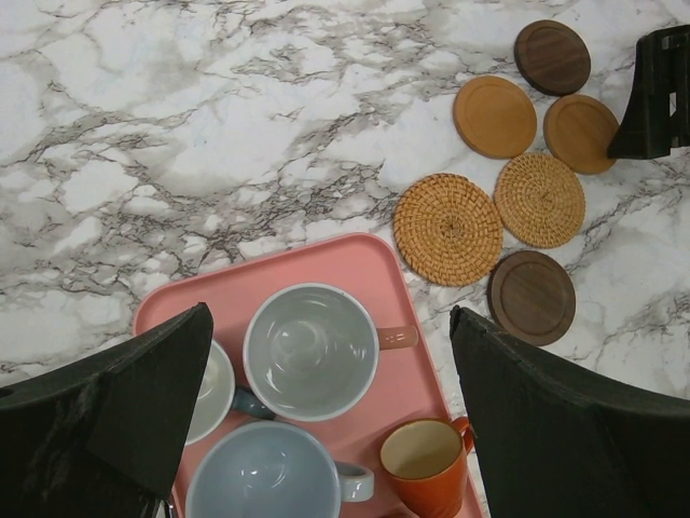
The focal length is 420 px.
What's the length of the vector from the pink tray at pixel (356, 259) to pixel (193, 381)? [centimetres] A rough figure will do. Tell me briefly.
Answer: Estimated: 25 cm.
Estimate the distance from the camera to the pink tray at pixel (356, 259). [centimetres] A rough figure will do. Use a full sentence.
Answer: The camera is 37 cm from the pink tray at pixel (356, 259).
depth of pixel (228, 52)
[centimetres] A rough figure will do. Tell me briefly.
Answer: 39 cm from the camera.
What distance separates pixel (178, 96) from the camera? [centimetres] A rough figure will do. Tell me briefly.
Answer: Estimated at 37 cm.
From the camera's viewpoint, is pixel (278, 60) closer in than pixel (165, 282)? Write 1 for yes and 0 for no.
Answer: 0
Judging from the image, how far is pixel (278, 60) from pixel (83, 92)? [centimetres] A rough figure will do. Tell me briefly.
Answer: About 17 cm, straight-line.
What depth does the camera see pixel (83, 92) at? [centimetres] A rough figure will do. Tell me briefly.
Answer: About 36 cm.
Out of pixel (193, 381) and pixel (181, 475), which is closer in? Tell me briefly.
Answer: Pixel (193, 381), I think.
